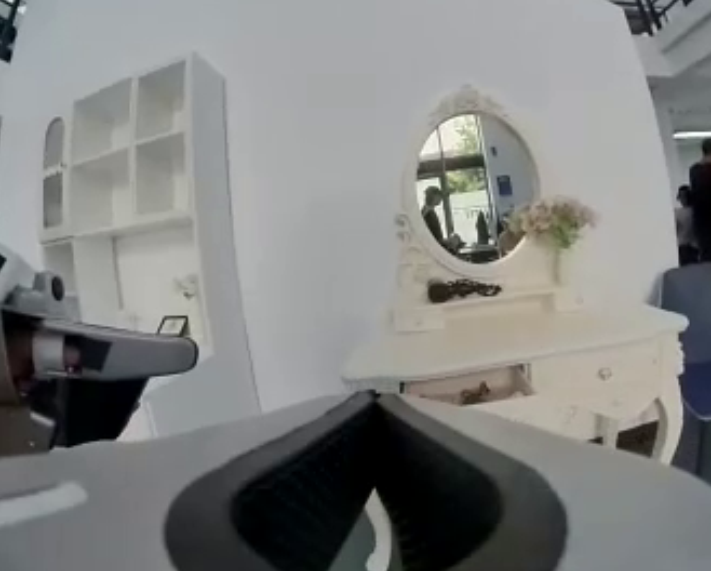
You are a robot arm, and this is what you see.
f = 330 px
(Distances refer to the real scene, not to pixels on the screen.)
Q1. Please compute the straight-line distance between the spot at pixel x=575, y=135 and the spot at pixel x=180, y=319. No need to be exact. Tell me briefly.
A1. About 1708 mm.

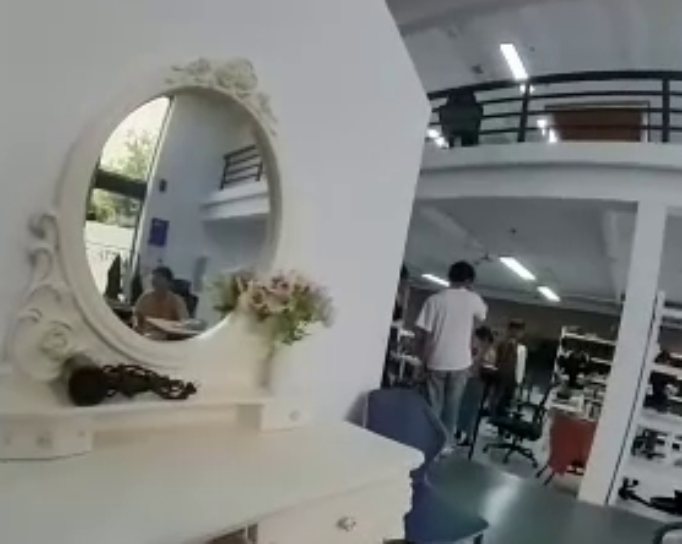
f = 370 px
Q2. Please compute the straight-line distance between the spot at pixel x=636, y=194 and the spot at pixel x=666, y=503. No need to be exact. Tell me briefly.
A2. About 2872 mm.

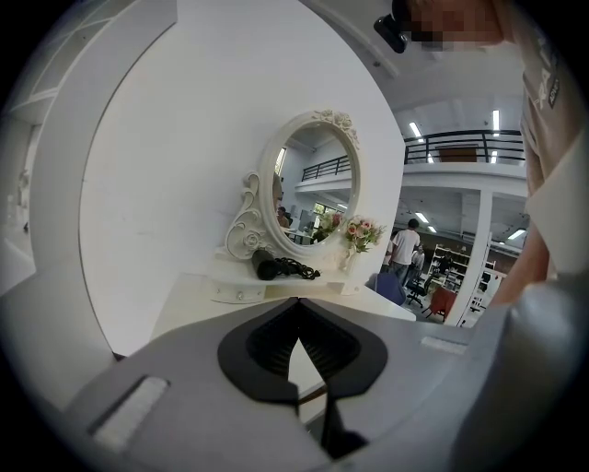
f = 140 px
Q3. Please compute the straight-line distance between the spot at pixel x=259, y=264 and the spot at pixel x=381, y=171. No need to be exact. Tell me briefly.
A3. About 912 mm.

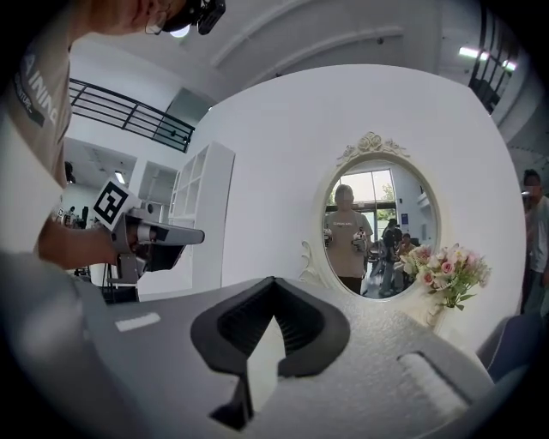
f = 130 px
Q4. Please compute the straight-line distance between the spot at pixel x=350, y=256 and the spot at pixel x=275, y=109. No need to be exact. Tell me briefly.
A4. About 1096 mm.

